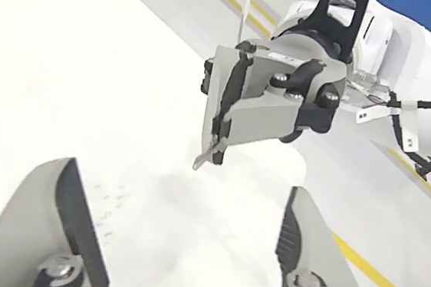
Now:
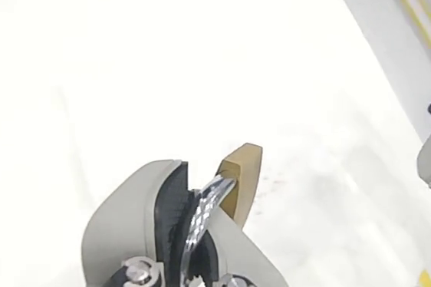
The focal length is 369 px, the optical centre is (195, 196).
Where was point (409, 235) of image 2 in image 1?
[272, 202]
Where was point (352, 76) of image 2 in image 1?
[173, 74]
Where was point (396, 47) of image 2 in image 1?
[232, 38]
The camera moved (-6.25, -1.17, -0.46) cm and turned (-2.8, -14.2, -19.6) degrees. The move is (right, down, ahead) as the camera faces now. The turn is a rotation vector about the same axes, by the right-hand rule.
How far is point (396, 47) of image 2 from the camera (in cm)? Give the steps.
In image 1: (232, 38)
Lens distortion: small
Without the rotation = (232, 38) rotated by (2.8, 14.2, 19.6) degrees = (390, 44)
Disparity in x = 390 − 396 = -6 px, too small to triangulate
Depth ≈ 239.5 cm
